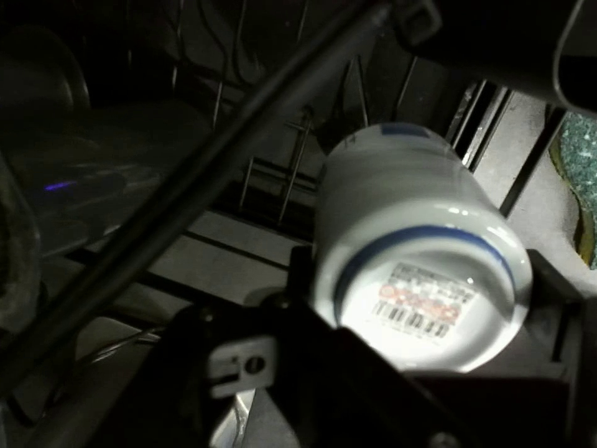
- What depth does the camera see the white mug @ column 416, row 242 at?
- 12.9 centimetres.
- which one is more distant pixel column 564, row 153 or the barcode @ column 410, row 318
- Pixel column 564, row 153.
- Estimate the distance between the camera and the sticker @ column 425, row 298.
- 13.9 centimetres.
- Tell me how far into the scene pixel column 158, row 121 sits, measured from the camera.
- 24.8 centimetres.
